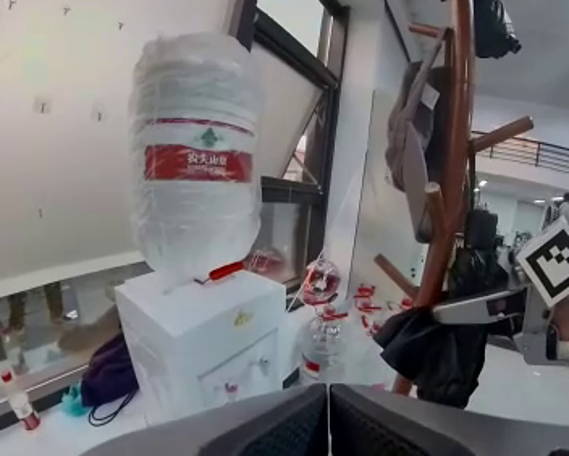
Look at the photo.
I'd like the distance from the camera to the point at <248, 320>.
a: 0.1m b: 0.2m c: 0.5m d: 0.3m
Answer:
c: 0.5m
Need depth of the point at <299, 86> from the camera.
a: 0.9m b: 0.6m c: 1.5m
Answer:
c: 1.5m
Which would the camera see as farther away: the point at <382, 126> or the point at <172, 151>?
a: the point at <382, 126> b: the point at <172, 151>
Answer:
a: the point at <382, 126>
Please tell me the depth of the point at <346, 139> as seen from the camera.
a: 0.8m b: 1.6m c: 6.5m d: 3.3m
Answer:
b: 1.6m
Tell me how far it is between the point at <346, 139> and the point at <299, 86>. No need to be exact.
Answer:
0.5m
I'd like the distance from the camera to the point at <353, 41>.
a: 8.5m b: 4.8m c: 1.6m d: 2.7m
Answer:
c: 1.6m
Camera-to-point at <210, 202> range?
a: 0.4m b: 0.9m c: 4.0m d: 1.9m
Answer:
a: 0.4m
